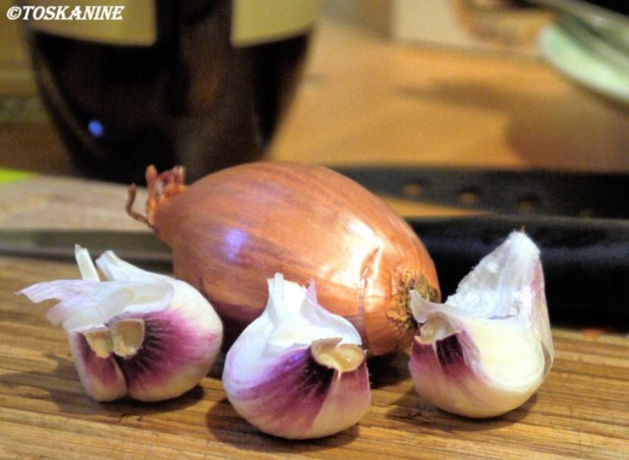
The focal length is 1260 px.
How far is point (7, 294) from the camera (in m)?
0.330
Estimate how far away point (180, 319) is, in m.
0.266
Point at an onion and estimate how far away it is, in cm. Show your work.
Pixel: (293, 245)
Endpoints: (129, 197), (436, 287)
Span in the image = √((436 - 129)² + (287 - 197)²) = 320 px
Physical span ≈ 7.2 cm
Distance = focal length · physical span / span in the image = 1260 · 7.2 / 320 = 28.4 cm
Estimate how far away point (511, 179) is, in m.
0.410
